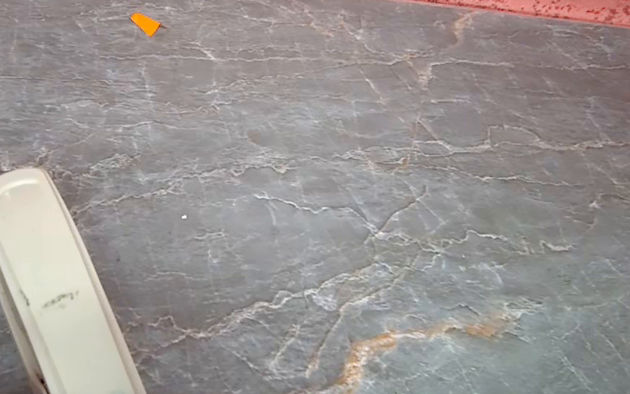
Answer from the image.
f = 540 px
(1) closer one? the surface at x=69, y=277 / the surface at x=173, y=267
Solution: The surface at x=69, y=277
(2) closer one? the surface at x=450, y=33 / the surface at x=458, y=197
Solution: The surface at x=458, y=197
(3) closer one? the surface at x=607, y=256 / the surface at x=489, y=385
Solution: The surface at x=489, y=385
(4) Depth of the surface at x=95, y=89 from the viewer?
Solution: Approximately 29 cm
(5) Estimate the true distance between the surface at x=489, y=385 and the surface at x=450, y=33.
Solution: Approximately 25 cm
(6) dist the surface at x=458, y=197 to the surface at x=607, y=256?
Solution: Approximately 7 cm
